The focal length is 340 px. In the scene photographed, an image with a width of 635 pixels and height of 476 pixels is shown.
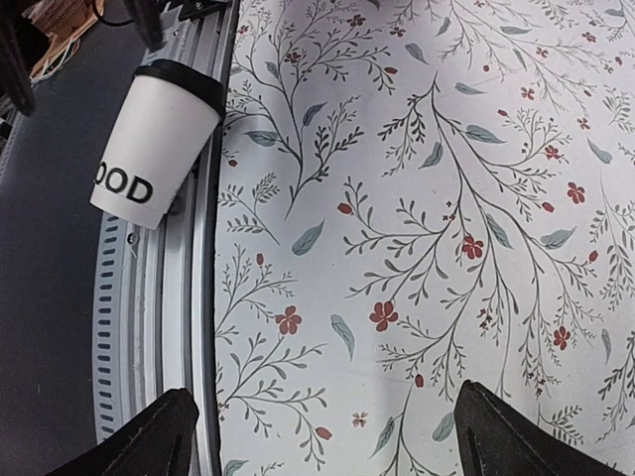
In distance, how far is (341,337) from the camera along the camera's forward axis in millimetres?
211

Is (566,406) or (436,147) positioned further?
(436,147)

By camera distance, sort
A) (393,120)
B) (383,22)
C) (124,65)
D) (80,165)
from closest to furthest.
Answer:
1. (393,120)
2. (383,22)
3. (80,165)
4. (124,65)

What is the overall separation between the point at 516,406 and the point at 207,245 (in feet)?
0.816

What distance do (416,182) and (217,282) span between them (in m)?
0.161

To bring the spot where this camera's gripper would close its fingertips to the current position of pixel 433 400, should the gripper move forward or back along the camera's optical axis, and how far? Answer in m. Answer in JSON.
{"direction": "forward", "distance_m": 0.092}

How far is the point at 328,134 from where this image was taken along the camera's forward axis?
25.7 centimetres

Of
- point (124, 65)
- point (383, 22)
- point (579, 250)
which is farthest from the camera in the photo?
point (124, 65)

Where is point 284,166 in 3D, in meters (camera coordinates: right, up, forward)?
(-0.027, 0.054, 0.258)

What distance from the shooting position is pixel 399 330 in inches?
8.02

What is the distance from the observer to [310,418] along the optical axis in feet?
0.653

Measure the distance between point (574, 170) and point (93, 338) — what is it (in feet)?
1.410

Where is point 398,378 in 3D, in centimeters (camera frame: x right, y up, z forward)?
(5.0, -8.9, 19.5)

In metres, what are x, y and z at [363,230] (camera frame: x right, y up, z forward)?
(0.030, 0.004, 0.228)

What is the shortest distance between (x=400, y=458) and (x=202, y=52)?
0.423 metres

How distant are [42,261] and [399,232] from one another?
388mm

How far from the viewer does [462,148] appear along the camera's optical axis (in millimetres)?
228

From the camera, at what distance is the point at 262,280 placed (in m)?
0.235

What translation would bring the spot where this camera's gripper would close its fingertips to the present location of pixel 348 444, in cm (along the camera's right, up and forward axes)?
(1.8, -8.2, 9.5)

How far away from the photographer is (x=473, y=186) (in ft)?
0.715

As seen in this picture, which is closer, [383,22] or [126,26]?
[383,22]

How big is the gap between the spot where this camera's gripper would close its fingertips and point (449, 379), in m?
0.128

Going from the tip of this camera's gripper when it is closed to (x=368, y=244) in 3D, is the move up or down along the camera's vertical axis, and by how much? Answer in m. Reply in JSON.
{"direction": "up", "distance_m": 0.047}

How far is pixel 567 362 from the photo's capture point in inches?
6.66

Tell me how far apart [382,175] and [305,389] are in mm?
157

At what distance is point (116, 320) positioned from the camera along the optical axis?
25.4 cm

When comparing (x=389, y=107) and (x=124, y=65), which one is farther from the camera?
(x=124, y=65)
